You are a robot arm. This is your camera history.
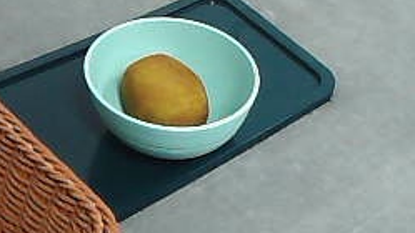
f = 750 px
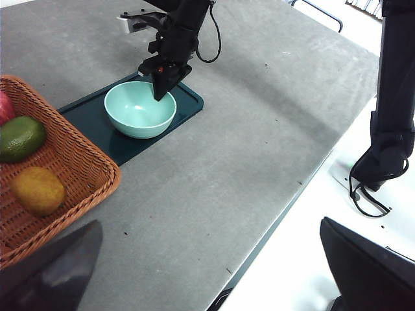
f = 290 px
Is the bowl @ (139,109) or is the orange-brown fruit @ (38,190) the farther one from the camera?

bowl

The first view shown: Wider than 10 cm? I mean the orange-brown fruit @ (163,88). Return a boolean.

False

